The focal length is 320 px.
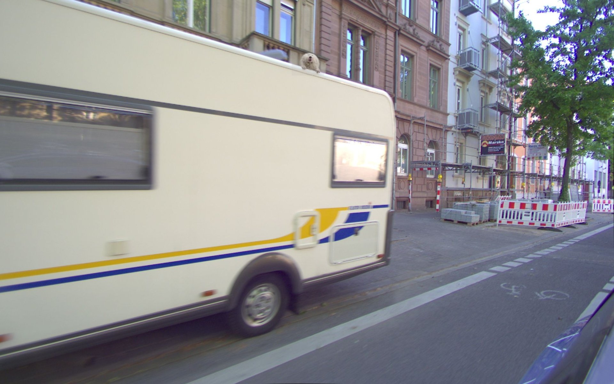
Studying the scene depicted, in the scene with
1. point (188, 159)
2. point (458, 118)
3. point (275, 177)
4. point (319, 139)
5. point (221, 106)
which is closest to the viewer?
point (188, 159)

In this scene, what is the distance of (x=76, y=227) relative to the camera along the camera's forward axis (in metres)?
2.24

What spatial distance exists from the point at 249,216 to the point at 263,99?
111cm

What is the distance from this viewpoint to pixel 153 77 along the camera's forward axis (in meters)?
2.49

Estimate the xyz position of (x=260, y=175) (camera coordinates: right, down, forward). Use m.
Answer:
(-0.42, -0.13, 3.14)

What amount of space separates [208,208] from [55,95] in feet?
4.34

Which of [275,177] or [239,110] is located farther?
[275,177]

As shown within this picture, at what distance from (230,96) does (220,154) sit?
1.71 ft

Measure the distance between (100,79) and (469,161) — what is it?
55.8ft

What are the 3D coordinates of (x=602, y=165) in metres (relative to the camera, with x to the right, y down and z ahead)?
(41.65, -3.04, 44.22)

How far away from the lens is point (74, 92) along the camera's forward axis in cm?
214

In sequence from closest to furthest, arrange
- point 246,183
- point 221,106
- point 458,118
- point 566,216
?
point 221,106, point 246,183, point 566,216, point 458,118

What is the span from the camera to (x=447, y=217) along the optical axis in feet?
43.0

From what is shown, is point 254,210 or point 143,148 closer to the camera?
point 143,148

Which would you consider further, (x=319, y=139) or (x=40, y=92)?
(x=319, y=139)

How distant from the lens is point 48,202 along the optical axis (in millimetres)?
2144

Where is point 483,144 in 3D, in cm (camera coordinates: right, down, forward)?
(1017, -238, 1793)

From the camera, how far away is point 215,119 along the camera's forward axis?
111 inches

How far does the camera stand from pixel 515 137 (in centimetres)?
2124

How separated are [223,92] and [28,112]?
4.52 feet

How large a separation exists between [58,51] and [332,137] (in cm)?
254

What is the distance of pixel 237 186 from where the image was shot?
3005mm

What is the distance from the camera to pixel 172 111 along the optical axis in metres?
2.59
